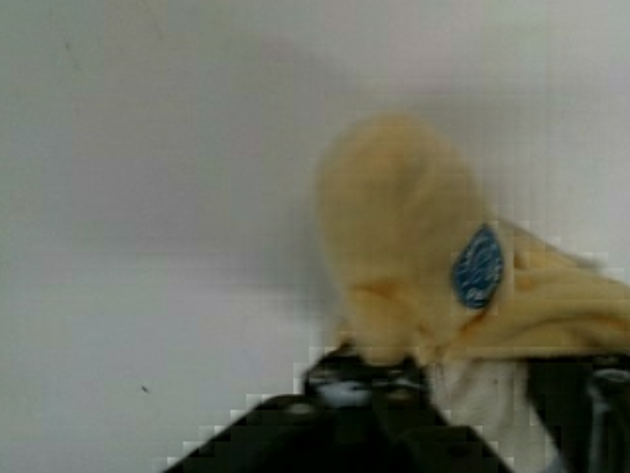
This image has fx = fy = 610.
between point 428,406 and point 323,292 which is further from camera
point 323,292
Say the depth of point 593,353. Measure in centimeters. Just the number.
14.4
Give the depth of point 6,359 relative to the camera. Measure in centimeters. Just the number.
16.7
